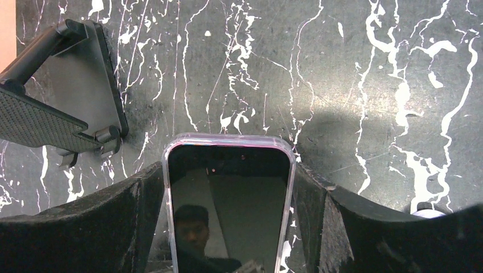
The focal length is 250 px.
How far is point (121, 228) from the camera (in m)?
0.089
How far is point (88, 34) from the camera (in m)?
0.229
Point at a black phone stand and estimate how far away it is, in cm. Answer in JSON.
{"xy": [68, 96], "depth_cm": 24.3}
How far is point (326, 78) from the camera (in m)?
0.178
